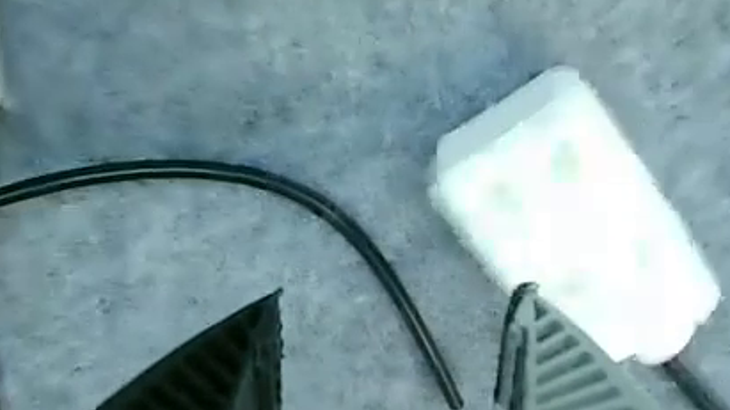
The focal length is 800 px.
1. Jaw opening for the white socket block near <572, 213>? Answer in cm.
3.1 centimetres
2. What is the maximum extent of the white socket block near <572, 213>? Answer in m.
0.056 metres
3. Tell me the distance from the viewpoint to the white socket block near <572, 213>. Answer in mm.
134 millimetres
